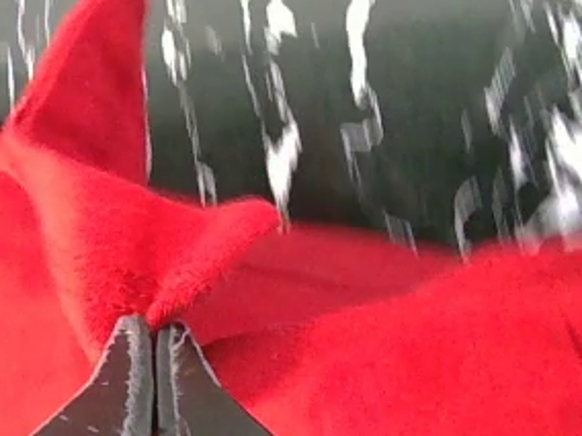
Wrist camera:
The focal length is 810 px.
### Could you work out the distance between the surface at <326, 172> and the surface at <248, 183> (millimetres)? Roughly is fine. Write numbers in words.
Thirty-seven millimetres

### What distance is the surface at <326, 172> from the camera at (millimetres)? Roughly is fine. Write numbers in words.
Three hundred seventy-five millimetres

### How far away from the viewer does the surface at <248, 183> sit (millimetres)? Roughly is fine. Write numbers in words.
Three hundred eighty-three millimetres

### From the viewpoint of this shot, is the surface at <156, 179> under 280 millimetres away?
No

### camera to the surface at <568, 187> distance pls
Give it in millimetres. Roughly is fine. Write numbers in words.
Three hundred fifty-two millimetres

